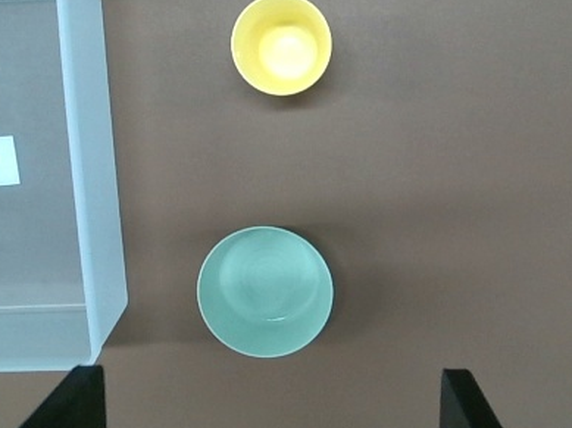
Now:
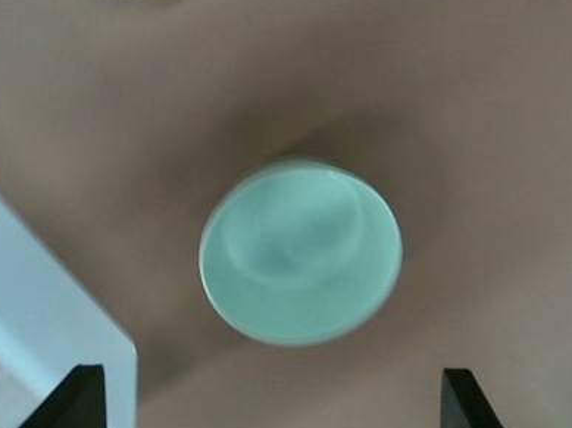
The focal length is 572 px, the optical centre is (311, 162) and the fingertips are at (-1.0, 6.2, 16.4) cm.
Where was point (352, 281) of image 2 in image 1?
[287, 331]
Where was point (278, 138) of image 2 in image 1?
[289, 216]
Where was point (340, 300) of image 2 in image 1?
[273, 339]
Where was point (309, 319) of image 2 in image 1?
[248, 341]
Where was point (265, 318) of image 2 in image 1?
[222, 324]
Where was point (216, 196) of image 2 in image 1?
[233, 232]
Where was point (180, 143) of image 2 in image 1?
[232, 189]
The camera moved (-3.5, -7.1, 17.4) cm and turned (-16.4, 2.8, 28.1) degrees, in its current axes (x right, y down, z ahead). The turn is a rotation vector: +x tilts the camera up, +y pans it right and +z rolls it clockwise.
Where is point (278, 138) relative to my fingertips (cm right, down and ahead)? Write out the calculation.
Same point in image 1: (289, 216)
Lens distortion: small
Without the rotation = (289, 216) rotated by (16.4, -2.8, -28.1) degrees = (250, 68)
Parallax in y = 68 − 138 = -70 px
Pixels from centre = 68 − 162 = -94 px
Depth = (focal length × move down − pixels from centre × move ahead) ÷ parallax = (572 × (-7.1) − (-94) × 17.4) ÷ (-70) = (-4061.2 − (-1635.6)) ÷ (-70) = -2425.6 ÷ (-70) = 34.7 cm
Right of the camera = (x − centre x) × depth ÷ focal length = (278 − 311) × 34.7 ÷ 572 = -2.0 cm
Down from the camera = (y − centre y) × depth ÷ focal length = (138 − 162) × 34.7 ÷ 572 = -1.5 cm
From the fingertips = (right, down, depth) − fingertips = (-2.0, -1.5, 34.7) − (-1.0, 6.2, 16.4) = (-1.0, -7.7, 18.3) cm
If I closed now, would that point be between the fingertips? no
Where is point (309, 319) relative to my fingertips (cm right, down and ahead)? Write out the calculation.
Same point in image 1: (248, 341)
Lens distortion: small
Without the rotation = (248, 341) rotated by (16.4, -2.8, -28.1) degrees = (274, 193)
Parallax in y = 193 − 319 = -126 px
Pixels from centre = 193 − 162 = 31 px
Depth = (focal length × move down − pixels from centre × move ahead) ÷ parallax = (572 × (-7.1) − 31 × 17.4) ÷ (-126) = (-4061.2 − 539.4) ÷ (-126) = -4600.6 ÷ (-126) = 36.5 cm
Right of the camera = (x − centre x) × depth ÷ focal length = (309 − 311) × 36.5 ÷ 572 = -0.1 cm
Down from the camera = (y − centre y) × depth ÷ focal length = (319 − 162) × 36.5 ÷ 572 = 10.0 cm
From the fingertips = (right, down, depth) − fingertips = (-0.1, 10.0, 36.5) − (-1.0, 6.2, 16.4) = (0.9, 3.8, 20.1) cm
If I closed now, would that point be between the fingertips? no
